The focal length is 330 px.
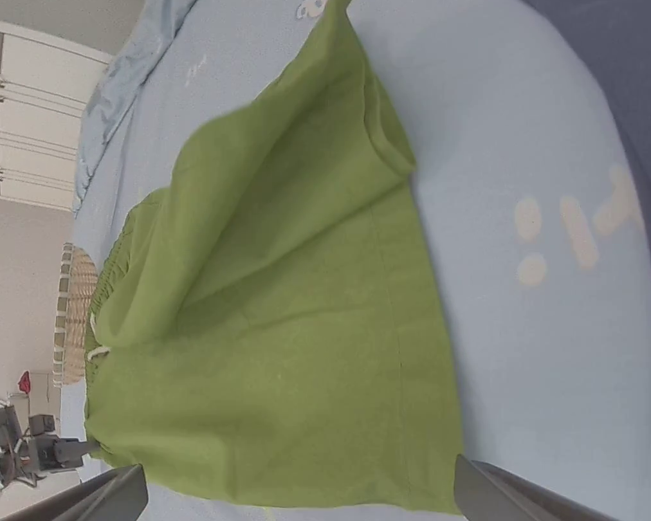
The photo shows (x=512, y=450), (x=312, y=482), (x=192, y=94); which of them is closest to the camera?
(x=512, y=450)

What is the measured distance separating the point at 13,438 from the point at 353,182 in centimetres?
59.5

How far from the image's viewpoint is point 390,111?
15.6 centimetres

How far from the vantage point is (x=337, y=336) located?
15.2 centimetres

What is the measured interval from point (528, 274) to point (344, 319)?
8.0 cm

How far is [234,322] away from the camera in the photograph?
208mm

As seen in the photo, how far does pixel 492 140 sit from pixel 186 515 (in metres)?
0.348

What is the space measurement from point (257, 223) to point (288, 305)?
47 mm

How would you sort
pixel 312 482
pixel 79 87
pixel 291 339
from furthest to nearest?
pixel 79 87 → pixel 291 339 → pixel 312 482

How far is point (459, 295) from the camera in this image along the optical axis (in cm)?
12.5

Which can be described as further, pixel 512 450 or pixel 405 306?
pixel 405 306

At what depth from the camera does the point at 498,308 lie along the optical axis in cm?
11.4

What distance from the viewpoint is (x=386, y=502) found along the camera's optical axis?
11.6 centimetres

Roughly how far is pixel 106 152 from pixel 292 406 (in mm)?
975

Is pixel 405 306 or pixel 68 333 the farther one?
pixel 68 333

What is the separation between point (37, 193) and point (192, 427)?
248.4 cm

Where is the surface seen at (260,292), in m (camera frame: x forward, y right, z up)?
(0.195, -0.038, -0.019)

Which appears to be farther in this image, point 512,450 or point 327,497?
point 327,497

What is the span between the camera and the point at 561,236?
4.09 inches

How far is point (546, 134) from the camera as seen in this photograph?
0.370ft

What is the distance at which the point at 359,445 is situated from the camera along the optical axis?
0.427 feet

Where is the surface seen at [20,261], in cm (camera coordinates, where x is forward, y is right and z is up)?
(204.6, -243.0, 7.3)

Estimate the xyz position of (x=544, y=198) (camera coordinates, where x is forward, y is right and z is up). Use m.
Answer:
(0.110, 0.079, 0.024)
